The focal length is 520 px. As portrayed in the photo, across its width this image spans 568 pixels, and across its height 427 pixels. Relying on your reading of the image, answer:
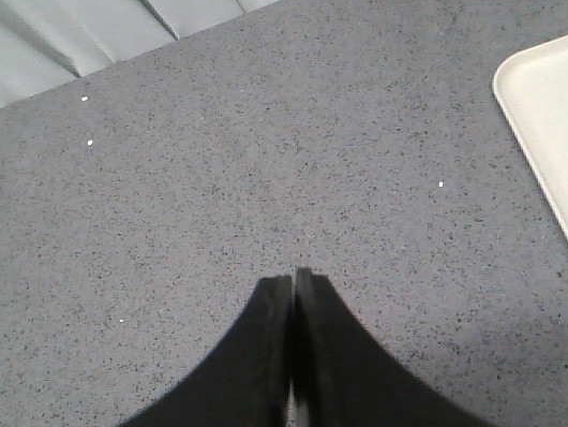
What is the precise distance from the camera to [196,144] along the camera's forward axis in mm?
544

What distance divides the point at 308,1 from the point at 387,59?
0.470ft

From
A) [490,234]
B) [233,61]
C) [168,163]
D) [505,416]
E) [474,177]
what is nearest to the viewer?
[505,416]

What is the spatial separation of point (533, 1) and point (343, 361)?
50.2cm

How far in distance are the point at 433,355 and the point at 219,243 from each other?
0.679ft

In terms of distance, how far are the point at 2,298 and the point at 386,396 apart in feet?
1.818

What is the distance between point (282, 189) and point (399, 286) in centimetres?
14.2

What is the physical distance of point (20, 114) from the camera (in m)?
0.680

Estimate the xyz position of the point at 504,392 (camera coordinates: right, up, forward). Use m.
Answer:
(0.140, -0.113, 0.340)

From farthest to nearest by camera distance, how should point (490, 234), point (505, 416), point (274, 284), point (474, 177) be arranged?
1. point (474, 177)
2. point (490, 234)
3. point (505, 416)
4. point (274, 284)

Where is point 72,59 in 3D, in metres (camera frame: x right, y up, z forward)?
(-0.263, 0.191, 0.653)

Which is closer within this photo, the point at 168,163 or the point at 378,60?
the point at 378,60

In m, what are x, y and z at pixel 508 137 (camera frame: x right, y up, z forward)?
(0.181, 0.061, 0.421)

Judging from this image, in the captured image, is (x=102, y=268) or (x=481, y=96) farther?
(x=102, y=268)

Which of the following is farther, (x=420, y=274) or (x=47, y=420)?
(x=47, y=420)

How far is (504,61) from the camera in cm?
43.8

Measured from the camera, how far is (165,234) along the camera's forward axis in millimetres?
502

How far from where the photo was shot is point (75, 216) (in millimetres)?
557

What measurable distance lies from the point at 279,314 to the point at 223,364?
2.2 centimetres

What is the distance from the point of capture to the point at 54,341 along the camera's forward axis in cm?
49.0

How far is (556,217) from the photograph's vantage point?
1.238ft

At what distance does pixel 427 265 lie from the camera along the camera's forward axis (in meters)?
0.396

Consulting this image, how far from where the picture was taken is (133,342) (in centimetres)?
45.8
